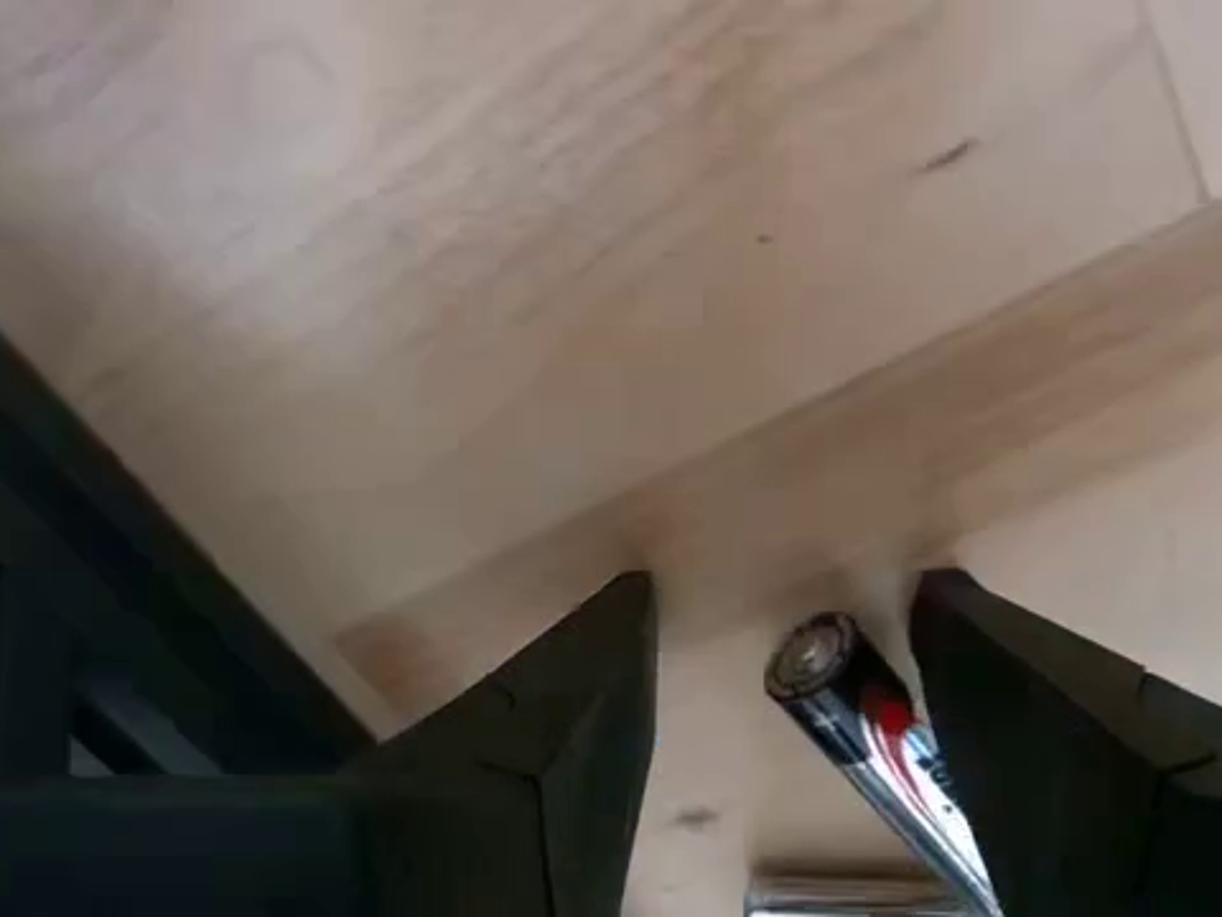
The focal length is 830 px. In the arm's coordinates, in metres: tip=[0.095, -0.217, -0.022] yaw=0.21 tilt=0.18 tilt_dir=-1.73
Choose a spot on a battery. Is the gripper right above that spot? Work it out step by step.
Battery: at (836, 686)
Where the gripper would land: (785, 610)
Gap right in the picture ≈ 0.005 m
Gap up in the picture ≈ 0.004 m
Picture right, in the arm's axes = (cos(yaw), sin(yaw)) = (cos(0.21), sin(0.21)) = (0.978, 0.208)
Picture up, in the arm's axes = (-sin(yaw), cos(yaw)) = (-0.208, 0.978)
Move = gap right · picture right + gap up · picture up = 0.005 · (0.978, 0.208) + 0.004 · (-0.208, 0.978) = (0.004, 0.005) m
New position = tip + move = (0.095, -0.217) + (0.004, 0.005) = (0.099, -0.212) m
Distance to move = √(0.004² + 0.005²) = 0.006 m
Lined up (within 0.02 m)? 0.006 < 0.02, so yes
